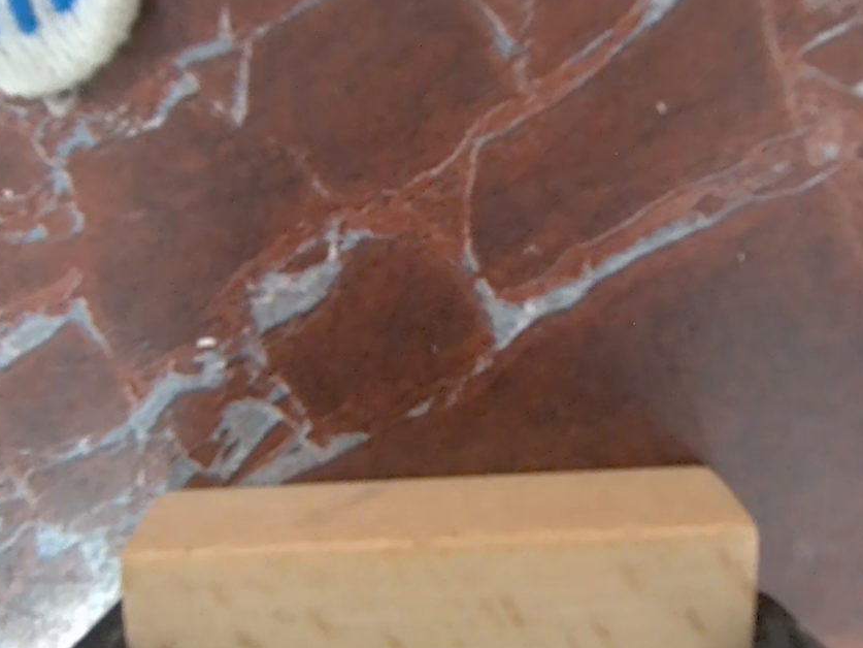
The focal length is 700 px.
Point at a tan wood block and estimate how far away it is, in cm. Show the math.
Location: (335, 613)
Endpoints: (125, 624), (755, 590)
Size in pixels = sqrt((755 - 125)^2 + (624 - 590)^2) = 631 px
Physical size: about 7.5 cm
Depth = focal length * physical size / size in pixels = 700 * 7.5 / 631 = 8.3 cm
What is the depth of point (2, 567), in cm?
9.6
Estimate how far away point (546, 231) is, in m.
0.091
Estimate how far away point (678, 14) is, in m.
0.088
